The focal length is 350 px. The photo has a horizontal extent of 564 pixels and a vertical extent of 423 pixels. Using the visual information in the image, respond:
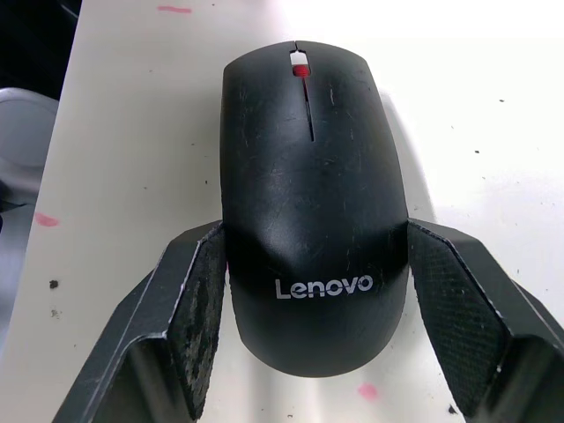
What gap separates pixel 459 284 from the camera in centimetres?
6.7

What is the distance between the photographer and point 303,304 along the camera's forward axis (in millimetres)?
84

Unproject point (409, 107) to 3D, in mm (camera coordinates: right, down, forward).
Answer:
(52, -41, 141)

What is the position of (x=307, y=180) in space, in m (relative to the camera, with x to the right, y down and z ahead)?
(0.007, -0.007, 0.092)

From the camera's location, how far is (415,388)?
0.355ft

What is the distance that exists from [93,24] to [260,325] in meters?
0.15

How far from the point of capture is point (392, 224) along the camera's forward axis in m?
0.09

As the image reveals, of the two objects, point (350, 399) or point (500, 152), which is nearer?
point (350, 399)

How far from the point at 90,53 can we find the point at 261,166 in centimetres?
10.9

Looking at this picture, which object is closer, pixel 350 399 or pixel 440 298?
pixel 440 298

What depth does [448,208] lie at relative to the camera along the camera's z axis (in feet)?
0.42

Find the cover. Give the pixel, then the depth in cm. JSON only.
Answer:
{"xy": [308, 176], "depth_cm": 9.2}

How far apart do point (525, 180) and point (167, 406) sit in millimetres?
141

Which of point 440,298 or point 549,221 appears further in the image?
point 549,221

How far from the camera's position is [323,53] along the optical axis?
0.11 m

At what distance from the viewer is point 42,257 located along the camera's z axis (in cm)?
12.1

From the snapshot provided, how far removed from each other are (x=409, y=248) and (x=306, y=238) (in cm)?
3.1

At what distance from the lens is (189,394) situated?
62mm
